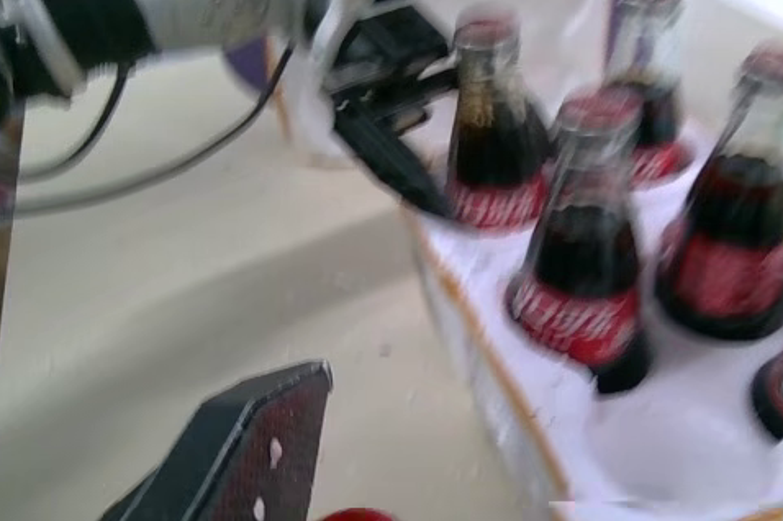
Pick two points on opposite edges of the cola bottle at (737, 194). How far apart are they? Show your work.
Physical size: about 12.0 cm
Edges: (720, 337), (756, 48)
Size in pixels = sqrt((756 - 720)^2 + (337 - 48)^2) = 291 px
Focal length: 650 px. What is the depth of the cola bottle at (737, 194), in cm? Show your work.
Distance from the camera = focal length * physical size / size in pixels = 650 * 12.0 / 291 = 26.8 cm
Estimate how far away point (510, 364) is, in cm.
26.3
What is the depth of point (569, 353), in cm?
26.7
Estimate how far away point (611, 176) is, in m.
0.233
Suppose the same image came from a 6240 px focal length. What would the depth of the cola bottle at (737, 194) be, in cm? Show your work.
Distance from the camera = focal length * physical size / size in pixels = 6240 * 12.0 / 291 = 257.3 cm
